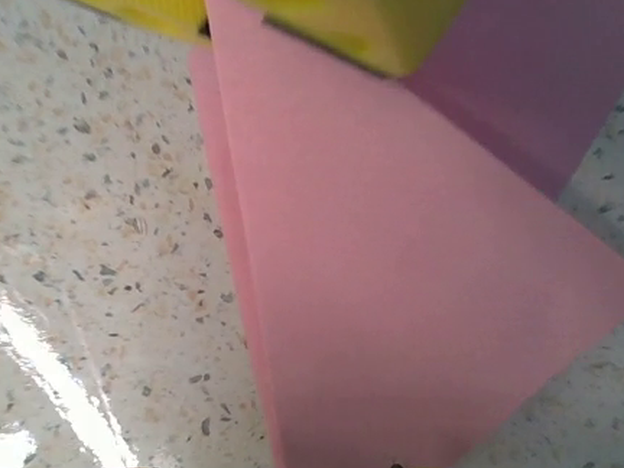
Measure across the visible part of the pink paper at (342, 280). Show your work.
Physical size ~ 10.1 cm
Opposite edges: (202, 121), (481, 439)
Size in pixels = sqrt((481 - 202)**2 + (439 - 121)**2) = 423 px
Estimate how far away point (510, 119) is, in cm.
13.2
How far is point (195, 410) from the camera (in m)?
0.137
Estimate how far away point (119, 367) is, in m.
0.140
